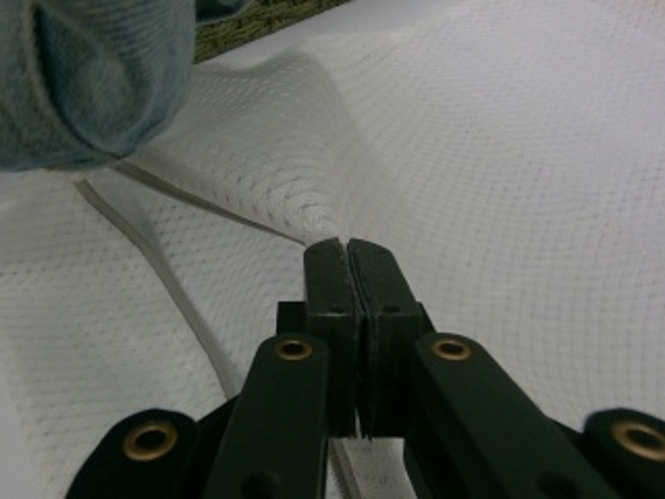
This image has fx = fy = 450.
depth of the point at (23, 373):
7.7 in
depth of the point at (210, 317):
8.3 in
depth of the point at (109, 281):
8.7 in
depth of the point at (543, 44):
12.4 in
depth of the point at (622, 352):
7.9 in
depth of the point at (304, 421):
2.2 in
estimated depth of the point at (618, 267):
8.8 in
